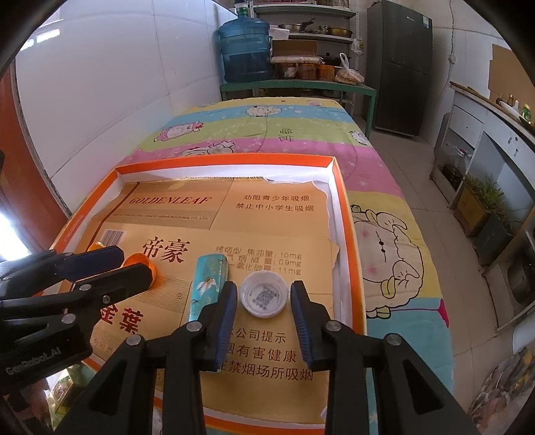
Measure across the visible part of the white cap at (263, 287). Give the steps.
True span ≈ 3.1 cm
Edges: (262, 318), (265, 270)
Apparent span = √((265 - 262)² + (318 - 270)²) = 48 px
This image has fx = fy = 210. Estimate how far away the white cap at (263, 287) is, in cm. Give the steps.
Distance from the camera = focal length · true span / apparent span = 210 · 3.1 / 48 = 13.6 cm
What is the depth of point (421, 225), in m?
0.85
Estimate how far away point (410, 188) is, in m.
1.04
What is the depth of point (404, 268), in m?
0.14
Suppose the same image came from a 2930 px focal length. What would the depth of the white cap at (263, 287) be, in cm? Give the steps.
Distance from the camera = focal length · true span / apparent span = 2930 · 3.1 / 48 = 189.2 cm
